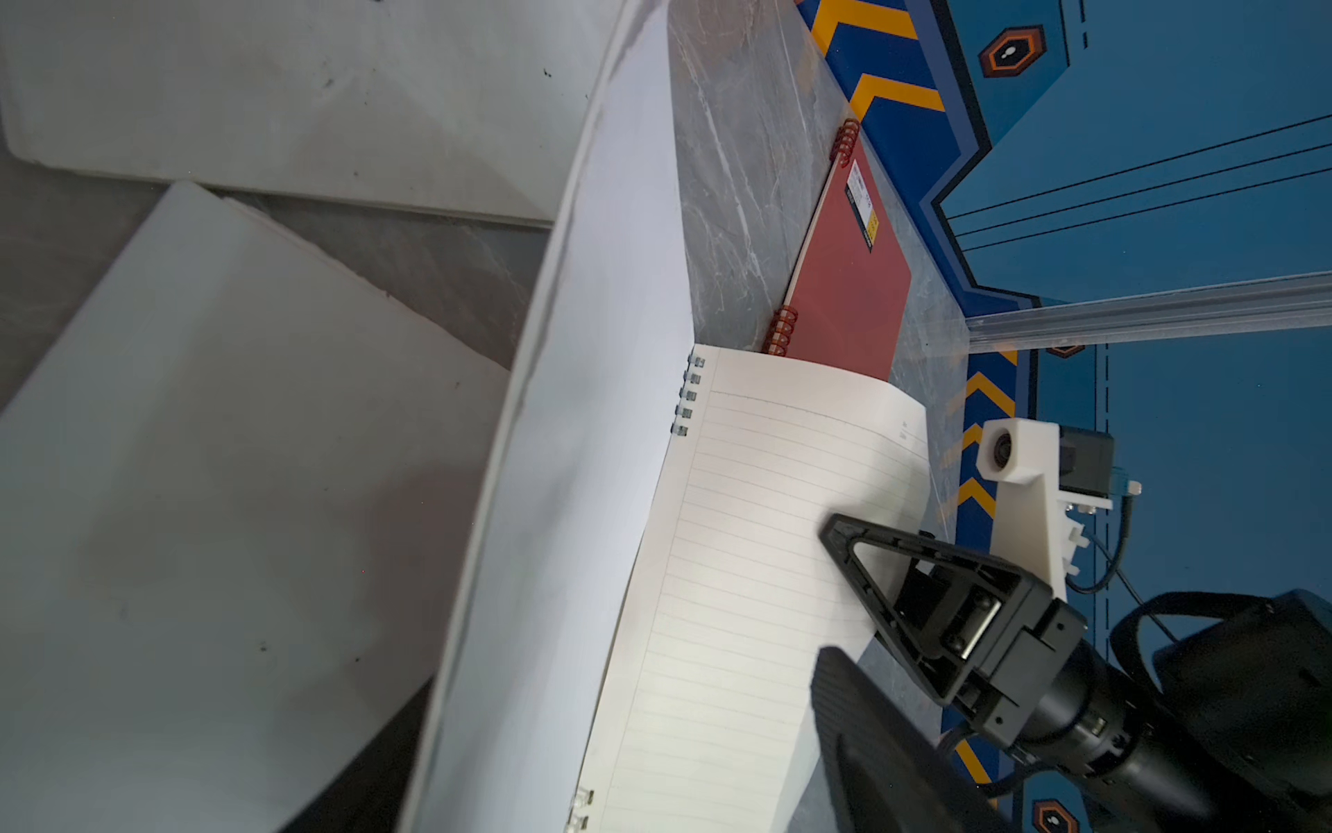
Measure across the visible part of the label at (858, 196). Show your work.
Physical span ≈ 6.6 cm
Endpoints: (849, 171), (874, 240)
Span in the image = √((874 - 849)² + (240 - 171)²) = 73 px
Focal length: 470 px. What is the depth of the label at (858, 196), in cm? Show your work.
Depth = focal length · physical span / span in the image = 470 · 6.6 / 73 = 42.5 cm
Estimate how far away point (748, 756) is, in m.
0.235
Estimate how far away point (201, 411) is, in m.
0.129
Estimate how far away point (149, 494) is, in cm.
12.2
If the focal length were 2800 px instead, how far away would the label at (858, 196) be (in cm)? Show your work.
Depth = focal length · physical span / span in the image = 2800 · 6.6 / 73 = 253.2 cm
